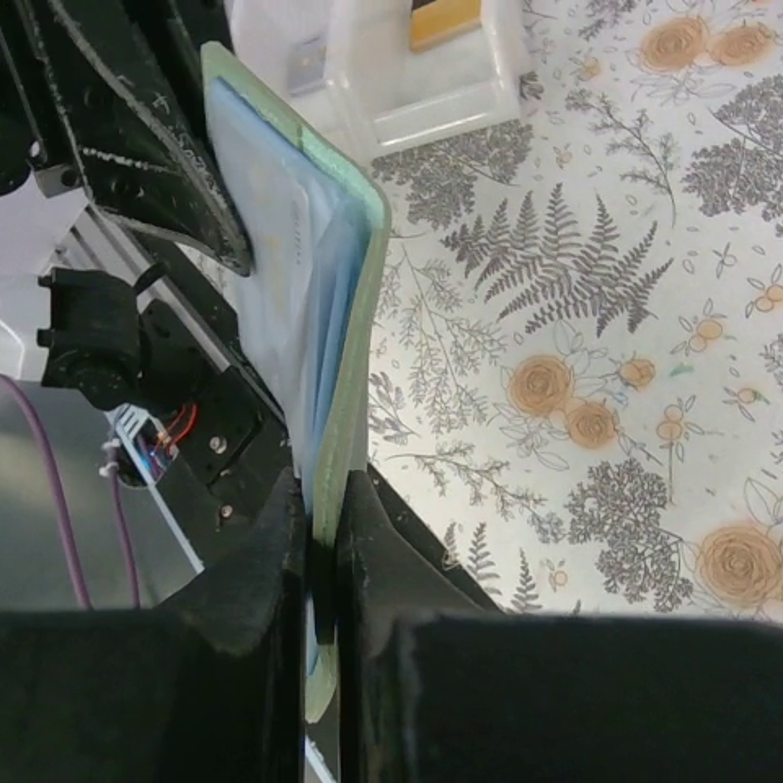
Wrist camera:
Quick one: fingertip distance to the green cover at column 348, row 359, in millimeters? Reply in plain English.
The separation between the fingertips and the green cover at column 348, row 359 measures 39 mm.
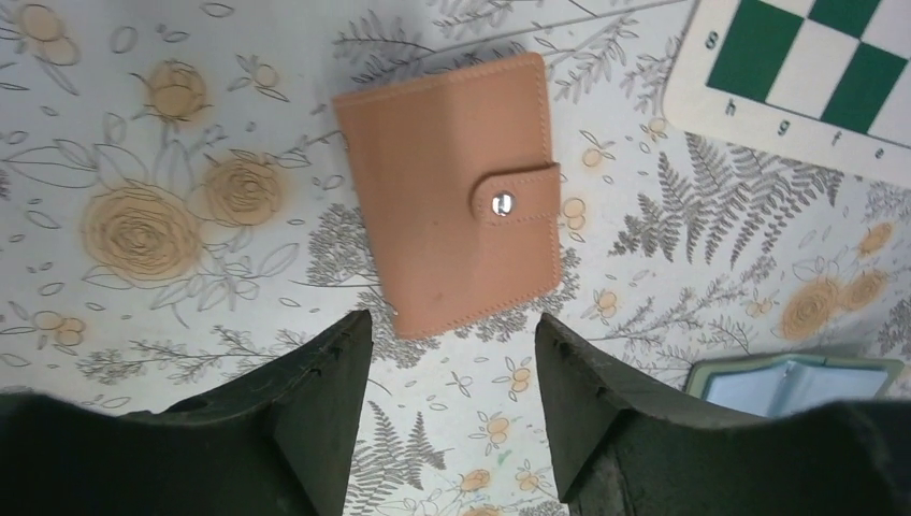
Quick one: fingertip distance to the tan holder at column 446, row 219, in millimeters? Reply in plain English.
The separation between the fingertips and the tan holder at column 446, row 219 measures 48 mm.
